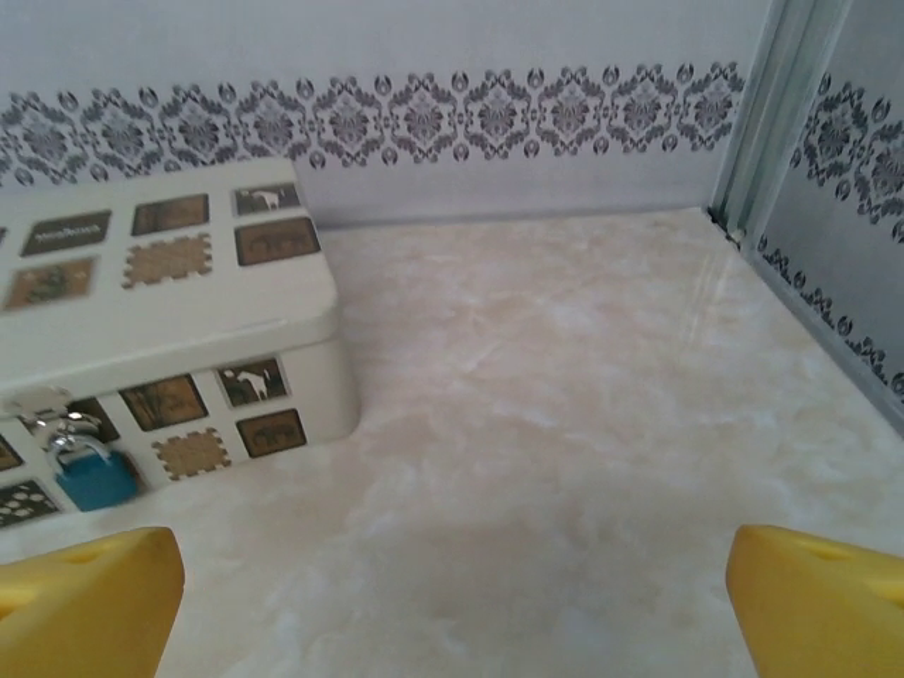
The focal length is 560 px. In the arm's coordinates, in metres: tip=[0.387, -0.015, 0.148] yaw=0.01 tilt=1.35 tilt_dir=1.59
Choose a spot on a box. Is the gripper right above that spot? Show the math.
Box: at (171, 300)
Where the gripper would land: below the picture
Error right in the picture ~ -0.123 m
Error up in the picture ~ 0.149 m
Picture right, in the arm's axes = (cos(yaw), sin(yaw)) = (cos(0.01), sin(0.01)) = (1.000, 0.010)
Picture up, in the arm's axes = (-sin(yaw), cos(yaw)) = (-0.010, 1.000)
Move = error right * picture right + error up * picture up = -0.123 * (1.000, 0.010) + 0.149 * (-0.010, 1.000) = (-0.124, 0.148) m
Goal = tip + move = (0.387, -0.015) + (-0.124, 0.148) = (0.263, 0.133) m
Distance to move = sqrt((-0.124)**2 + 0.148**2) = 0.193 m
Lined up (within 0.02 m)? 0.193 >= 0.02, so no
